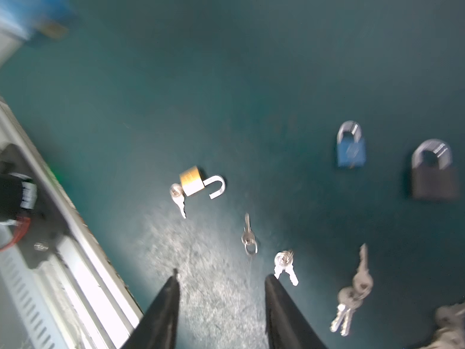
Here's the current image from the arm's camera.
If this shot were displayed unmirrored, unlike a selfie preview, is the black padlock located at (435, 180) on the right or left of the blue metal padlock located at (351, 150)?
Right.
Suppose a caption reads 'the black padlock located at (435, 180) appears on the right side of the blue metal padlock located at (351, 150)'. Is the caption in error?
No.
